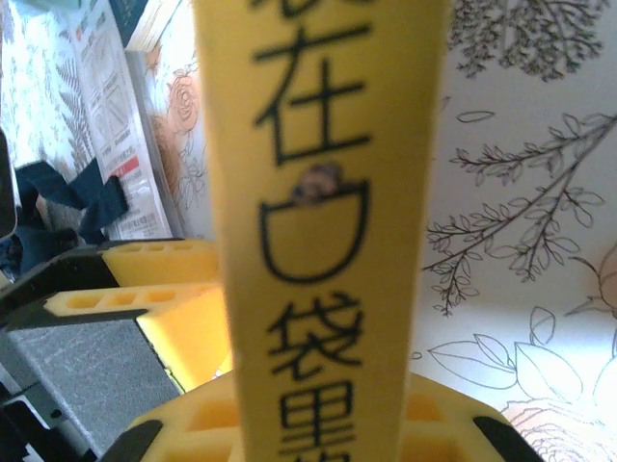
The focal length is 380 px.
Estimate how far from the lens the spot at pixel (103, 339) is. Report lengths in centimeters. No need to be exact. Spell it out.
eleven centimetres
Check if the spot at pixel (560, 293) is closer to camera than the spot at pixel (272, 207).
no
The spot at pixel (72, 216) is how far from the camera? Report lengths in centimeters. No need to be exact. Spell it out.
thirty-five centimetres
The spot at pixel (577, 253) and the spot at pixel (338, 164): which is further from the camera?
the spot at pixel (577, 253)
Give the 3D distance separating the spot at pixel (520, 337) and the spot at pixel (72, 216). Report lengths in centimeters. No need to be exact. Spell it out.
thirty-seven centimetres
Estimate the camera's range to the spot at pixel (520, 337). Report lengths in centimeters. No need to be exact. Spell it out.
ten centimetres
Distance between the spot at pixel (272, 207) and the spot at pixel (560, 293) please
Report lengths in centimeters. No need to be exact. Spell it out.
eight centimetres
